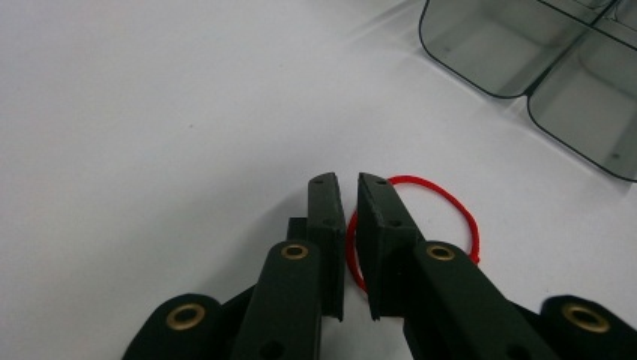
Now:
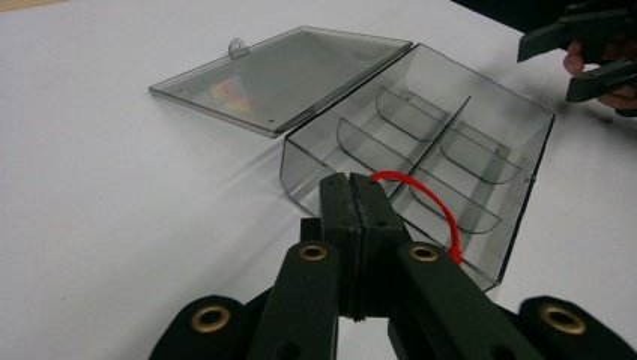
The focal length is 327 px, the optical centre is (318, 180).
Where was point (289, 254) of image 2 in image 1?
on the gripper
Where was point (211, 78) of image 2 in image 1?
out of view
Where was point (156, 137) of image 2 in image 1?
out of view
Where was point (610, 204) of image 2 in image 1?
out of view
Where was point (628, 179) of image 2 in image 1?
out of view
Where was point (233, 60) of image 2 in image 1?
out of view
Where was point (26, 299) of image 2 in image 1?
[154, 128]
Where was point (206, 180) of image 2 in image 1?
[327, 32]
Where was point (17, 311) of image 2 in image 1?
[147, 137]
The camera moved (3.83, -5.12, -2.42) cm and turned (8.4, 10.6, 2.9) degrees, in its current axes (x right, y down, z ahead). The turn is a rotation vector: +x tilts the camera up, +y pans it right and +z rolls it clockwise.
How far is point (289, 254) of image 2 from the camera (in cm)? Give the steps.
In image 1: it moves with the camera, so can't triangulate
Estimated depth ≈ 7.1 cm
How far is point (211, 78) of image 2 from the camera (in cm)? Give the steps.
In image 1: out of view, so can't triangulate
Estimated depth ≈ 26.6 cm
